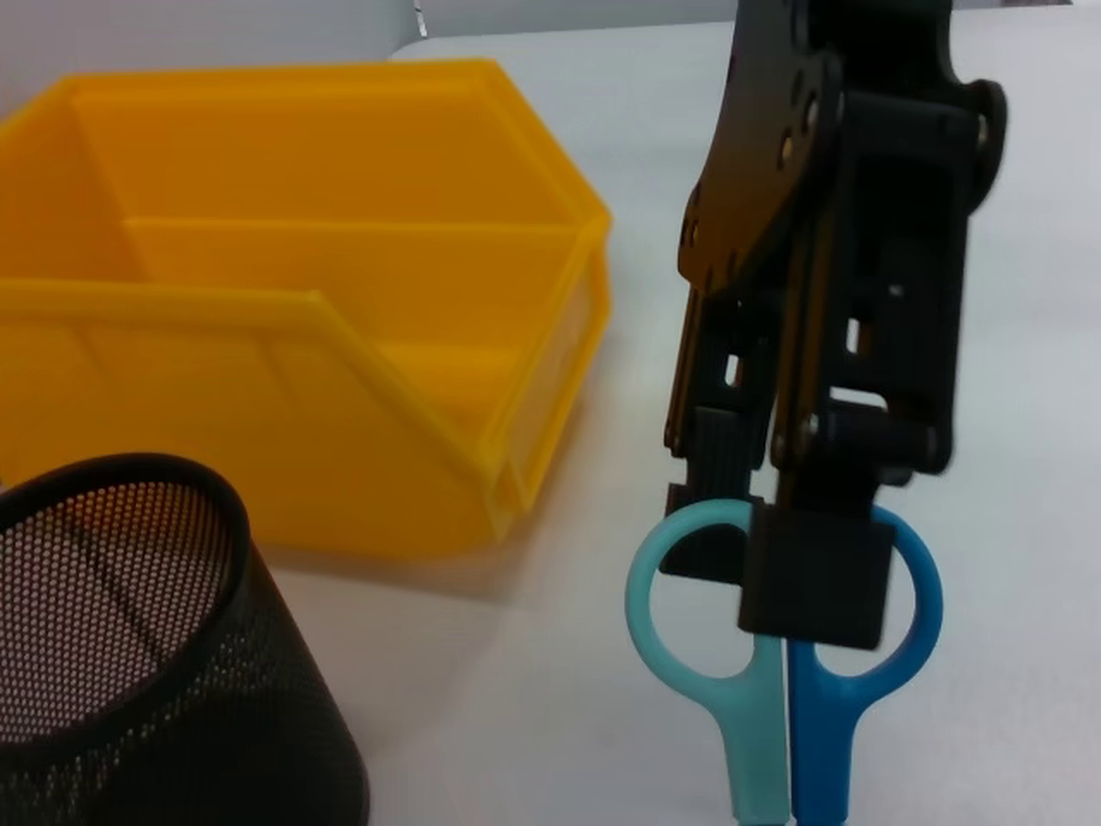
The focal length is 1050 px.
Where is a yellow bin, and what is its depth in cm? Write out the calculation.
Pixel: (334, 224)
Opposite edges: (304, 69), (304, 546)
Apparent span = 546 - 69 = 477 px
Actual span ~ 17.0 cm
Depth = focal length * actual span / apparent span = 1050 * 17.0 / 477 = 37.4 cm
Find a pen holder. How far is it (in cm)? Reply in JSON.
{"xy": [166, 701], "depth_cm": 20.4}
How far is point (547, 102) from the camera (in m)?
0.613
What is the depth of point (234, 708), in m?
0.222
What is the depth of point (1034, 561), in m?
0.313
